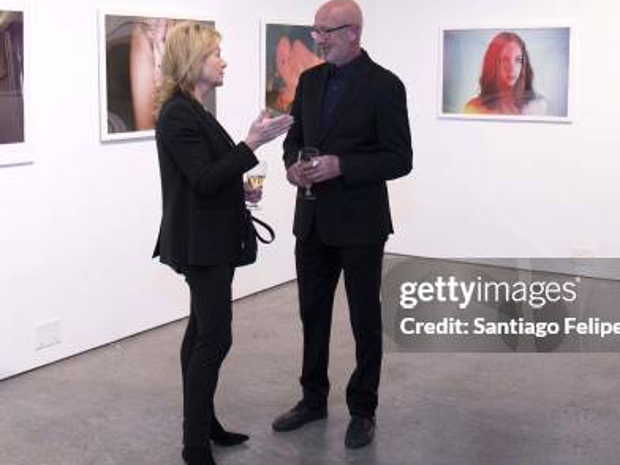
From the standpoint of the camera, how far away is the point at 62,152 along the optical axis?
615cm

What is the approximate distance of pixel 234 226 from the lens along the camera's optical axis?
163 inches

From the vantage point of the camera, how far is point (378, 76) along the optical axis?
469cm

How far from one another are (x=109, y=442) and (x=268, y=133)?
183 cm

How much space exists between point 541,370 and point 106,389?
266 centimetres

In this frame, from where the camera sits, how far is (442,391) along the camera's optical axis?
5733mm

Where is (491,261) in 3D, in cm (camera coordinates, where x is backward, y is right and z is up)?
(-918, 168, -27)

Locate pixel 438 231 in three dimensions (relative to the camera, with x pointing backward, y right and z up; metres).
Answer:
(-9.50, 1.24, 0.01)

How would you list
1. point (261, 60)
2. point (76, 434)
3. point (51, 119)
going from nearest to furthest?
point (76, 434) → point (51, 119) → point (261, 60)

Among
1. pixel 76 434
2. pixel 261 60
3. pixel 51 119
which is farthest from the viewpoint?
pixel 261 60

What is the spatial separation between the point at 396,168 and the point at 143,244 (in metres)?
2.76

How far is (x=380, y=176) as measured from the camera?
4617 mm

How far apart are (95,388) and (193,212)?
81.9 inches

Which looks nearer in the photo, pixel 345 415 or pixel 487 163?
pixel 345 415

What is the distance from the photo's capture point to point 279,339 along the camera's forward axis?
266 inches

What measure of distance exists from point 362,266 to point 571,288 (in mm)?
4227

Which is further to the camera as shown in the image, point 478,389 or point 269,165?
point 269,165

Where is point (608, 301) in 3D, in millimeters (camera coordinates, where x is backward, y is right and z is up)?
(-7955, 2393, -551)

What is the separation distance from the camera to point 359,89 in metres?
4.67

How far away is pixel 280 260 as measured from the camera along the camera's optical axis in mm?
8456

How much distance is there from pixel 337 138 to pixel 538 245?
471 centimetres

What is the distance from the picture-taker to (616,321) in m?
7.34
